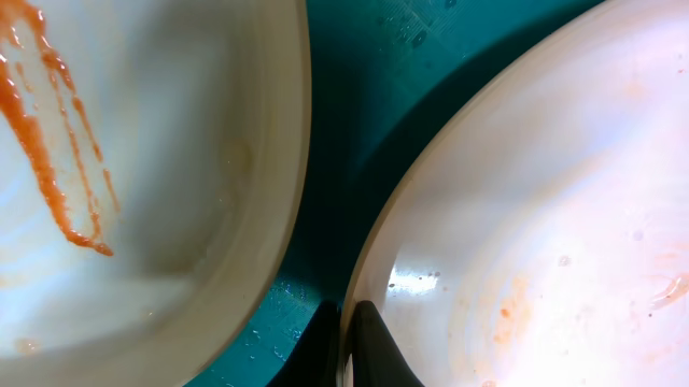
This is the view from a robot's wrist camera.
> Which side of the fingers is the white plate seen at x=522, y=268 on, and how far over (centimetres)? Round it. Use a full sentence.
Seen from the wrist camera, the white plate seen at x=522, y=268 is offset from the fingertips by 5 centimetres to the right.
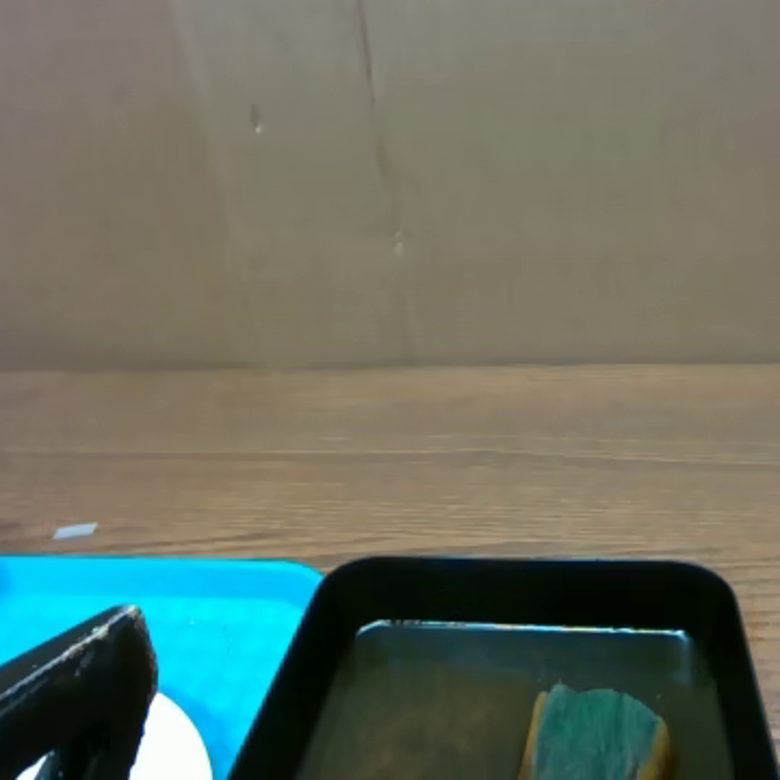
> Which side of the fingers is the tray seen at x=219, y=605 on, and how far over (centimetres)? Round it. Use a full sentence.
Seen from the wrist camera, the tray seen at x=219, y=605 is offset from the fingertips by 14 centimetres to the left.
